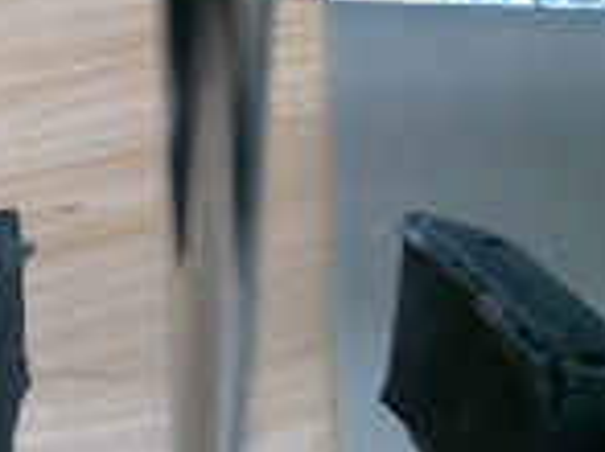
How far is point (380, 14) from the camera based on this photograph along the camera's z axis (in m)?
0.352

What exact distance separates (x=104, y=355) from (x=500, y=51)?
19.0 cm

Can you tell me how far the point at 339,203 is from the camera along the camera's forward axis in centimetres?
27.0

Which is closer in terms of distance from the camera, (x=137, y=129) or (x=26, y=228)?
(x=26, y=228)

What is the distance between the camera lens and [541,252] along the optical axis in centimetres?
26.1

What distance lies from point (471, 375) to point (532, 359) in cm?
1.1

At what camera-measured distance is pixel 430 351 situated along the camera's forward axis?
9.8 centimetres

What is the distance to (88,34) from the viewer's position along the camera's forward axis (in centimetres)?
32.9

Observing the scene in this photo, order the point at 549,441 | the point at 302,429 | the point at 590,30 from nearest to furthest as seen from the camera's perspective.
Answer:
the point at 549,441, the point at 302,429, the point at 590,30

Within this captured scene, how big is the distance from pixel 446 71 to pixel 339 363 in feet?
0.450

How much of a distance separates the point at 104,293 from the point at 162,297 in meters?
0.016

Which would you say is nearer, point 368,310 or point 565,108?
point 368,310

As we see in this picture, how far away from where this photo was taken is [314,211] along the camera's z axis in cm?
26.6

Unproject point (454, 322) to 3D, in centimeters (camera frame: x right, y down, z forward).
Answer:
(1.4, 1.0, 9.3)

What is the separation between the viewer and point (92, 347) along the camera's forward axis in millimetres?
222

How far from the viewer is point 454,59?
0.331 metres

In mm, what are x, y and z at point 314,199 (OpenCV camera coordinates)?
(3, -8, 271)
